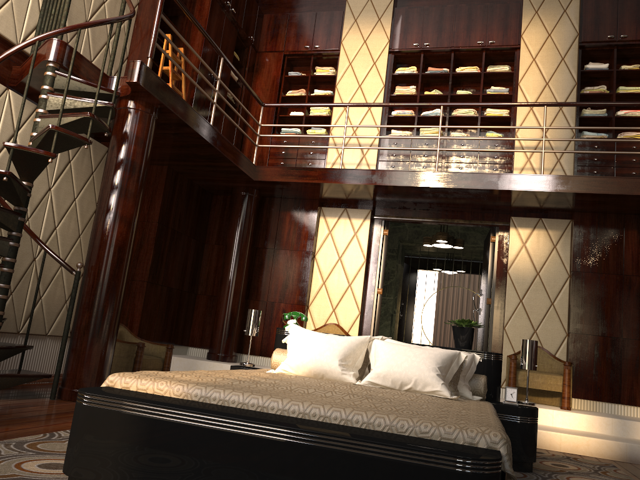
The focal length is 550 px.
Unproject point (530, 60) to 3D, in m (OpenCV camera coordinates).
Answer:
(2.34, -2.00, 6.17)

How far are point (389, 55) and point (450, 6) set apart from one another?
0.93 meters

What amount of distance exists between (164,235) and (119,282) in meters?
1.83

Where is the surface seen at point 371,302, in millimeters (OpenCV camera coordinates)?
(576, 694, 6189)

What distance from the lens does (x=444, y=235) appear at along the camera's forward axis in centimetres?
660

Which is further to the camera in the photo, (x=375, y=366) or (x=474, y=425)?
(x=375, y=366)

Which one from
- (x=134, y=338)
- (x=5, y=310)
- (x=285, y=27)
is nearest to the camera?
(x=5, y=310)

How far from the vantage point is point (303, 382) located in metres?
2.66

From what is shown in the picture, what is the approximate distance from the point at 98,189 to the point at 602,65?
5446 mm

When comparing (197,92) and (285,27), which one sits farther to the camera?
(285,27)

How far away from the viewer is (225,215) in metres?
6.64

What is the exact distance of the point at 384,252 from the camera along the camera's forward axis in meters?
6.31

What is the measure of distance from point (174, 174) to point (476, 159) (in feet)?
10.8

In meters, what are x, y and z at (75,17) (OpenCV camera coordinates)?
(-2.07, -1.88, 4.68)

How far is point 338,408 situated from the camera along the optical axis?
186cm

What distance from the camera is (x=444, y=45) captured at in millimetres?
6538

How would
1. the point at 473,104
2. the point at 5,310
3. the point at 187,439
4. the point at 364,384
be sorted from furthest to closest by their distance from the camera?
1. the point at 473,104
2. the point at 5,310
3. the point at 364,384
4. the point at 187,439

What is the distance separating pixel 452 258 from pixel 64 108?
5.58 m

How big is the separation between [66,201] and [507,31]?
5.06 metres

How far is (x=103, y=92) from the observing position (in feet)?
12.9

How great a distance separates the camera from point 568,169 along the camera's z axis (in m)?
5.80

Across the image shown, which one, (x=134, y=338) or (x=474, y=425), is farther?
(x=134, y=338)

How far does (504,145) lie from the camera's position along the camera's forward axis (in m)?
6.10
